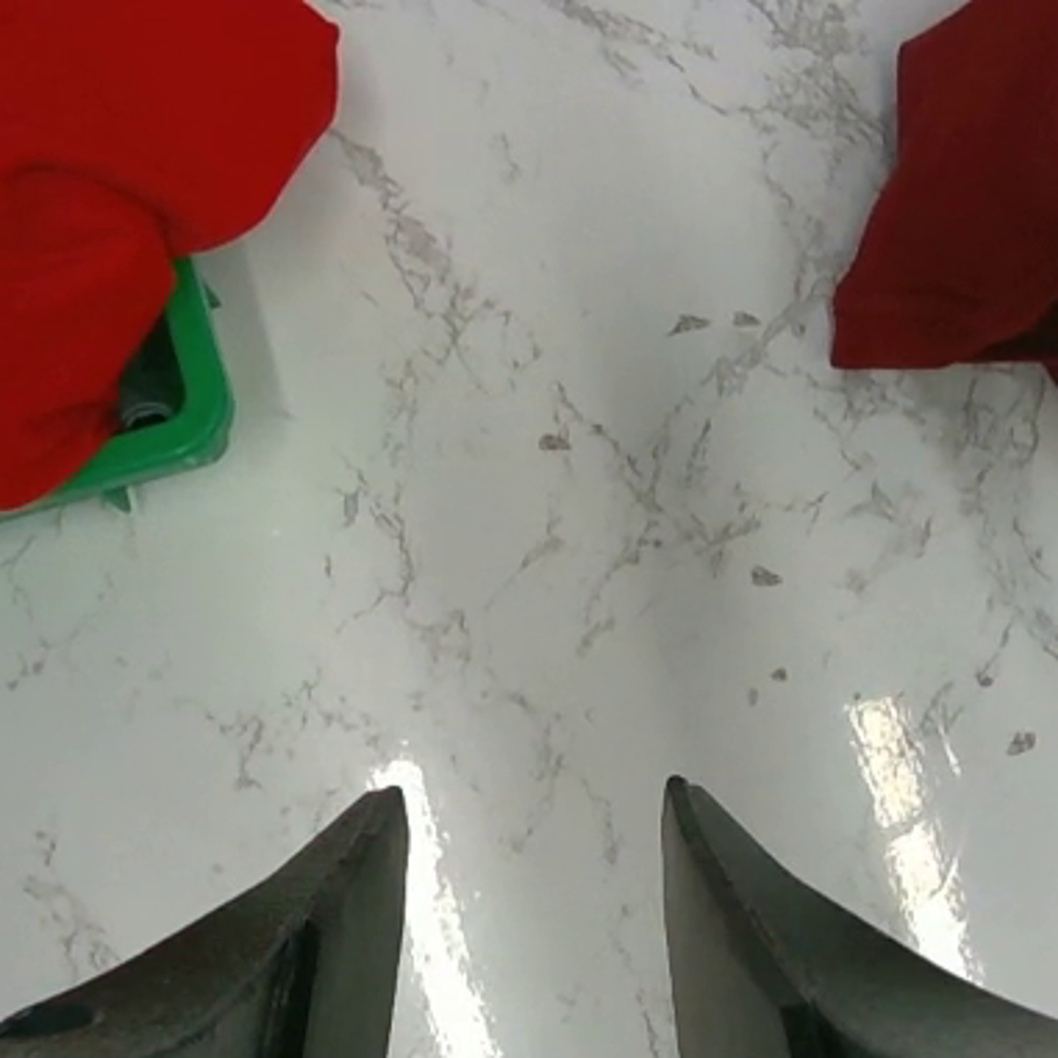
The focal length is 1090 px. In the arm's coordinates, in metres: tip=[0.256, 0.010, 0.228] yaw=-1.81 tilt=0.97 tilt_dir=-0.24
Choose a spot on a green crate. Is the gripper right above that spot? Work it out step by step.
Green crate: pixel (187, 442)
Going straight down, the gripper lands at: (543, 786)
Error right in the image ≈ -0.100 m
Error up in the image ≈ 0.099 m
Image right, in the arm's axes = (cos(yaw), sin(yaw)) = (cos(-1.81), sin(-1.81)) = (-0.237, -0.972)
Image up, in the arm's axes = (-sin(yaw), cos(yaw)) = (0.972, -0.237)
Move = error right · image right + error up · image up = -0.100 · (-0.237, -0.972) + 0.099 · (0.972, -0.237) = (0.120, 0.074) m
Target = tip + move = (0.256, 0.010) + (0.120, 0.074) = (0.376, 0.084) m
Length of the move = √(0.120² + 0.074²) = 0.141 m
Lined up (within 0.02 m)? 0.141 ≥ 0.02, so no
